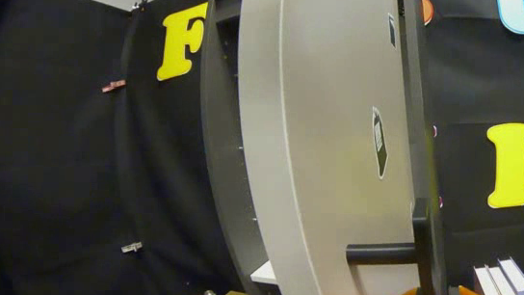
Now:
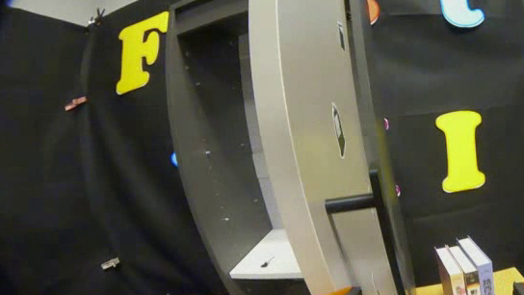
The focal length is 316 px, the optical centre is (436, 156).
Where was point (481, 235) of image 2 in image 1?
[522, 256]
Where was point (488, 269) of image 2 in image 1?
out of view
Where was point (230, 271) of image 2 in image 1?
[251, 273]
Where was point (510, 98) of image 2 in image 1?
out of view
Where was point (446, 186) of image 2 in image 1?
[492, 201]
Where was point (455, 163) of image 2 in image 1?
[503, 178]
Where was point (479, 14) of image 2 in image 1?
out of view
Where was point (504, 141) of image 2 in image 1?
out of view
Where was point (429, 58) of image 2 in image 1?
[484, 65]
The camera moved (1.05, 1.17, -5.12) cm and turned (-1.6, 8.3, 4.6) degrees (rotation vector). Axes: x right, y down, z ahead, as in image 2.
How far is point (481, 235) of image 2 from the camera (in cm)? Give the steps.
Same point in image 1: (522, 256)
Lens distortion: too large to triangulate
Depth ≈ 112.1 cm
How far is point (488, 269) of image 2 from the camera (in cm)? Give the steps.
Same point in image 1: out of view, so can't triangulate
Depth ≈ 61.5 cm
